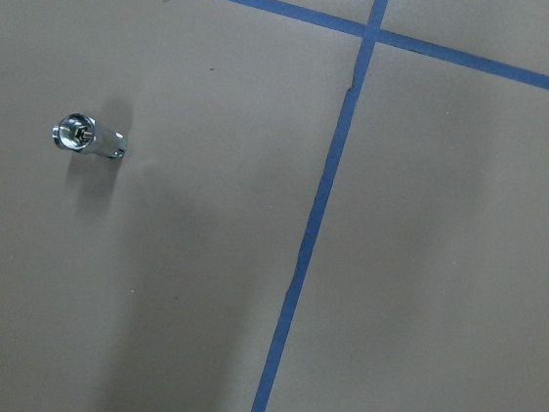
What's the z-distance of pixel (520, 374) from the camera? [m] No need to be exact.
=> Approx. 0.33 metres.
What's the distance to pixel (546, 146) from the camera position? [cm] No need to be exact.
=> Approx. 33 centimetres.
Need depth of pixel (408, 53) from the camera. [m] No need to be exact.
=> Approx. 0.34 metres.
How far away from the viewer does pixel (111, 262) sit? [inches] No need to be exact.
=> Approx. 14 inches.
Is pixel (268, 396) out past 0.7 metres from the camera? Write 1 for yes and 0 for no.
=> 0
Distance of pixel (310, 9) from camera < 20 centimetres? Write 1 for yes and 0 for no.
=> 0
